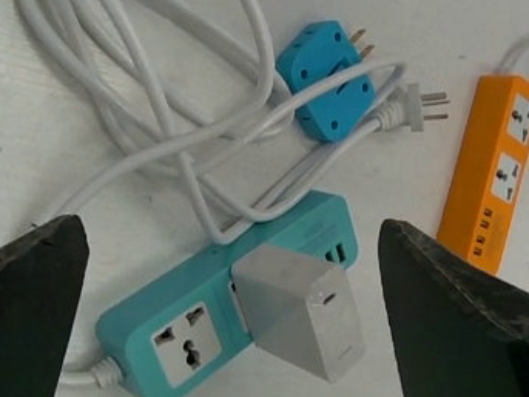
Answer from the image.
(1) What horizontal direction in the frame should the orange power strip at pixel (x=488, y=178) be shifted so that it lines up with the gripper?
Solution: left
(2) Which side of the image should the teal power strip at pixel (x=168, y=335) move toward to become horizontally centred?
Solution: right
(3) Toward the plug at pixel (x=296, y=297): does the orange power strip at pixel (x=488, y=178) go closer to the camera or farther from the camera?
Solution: closer
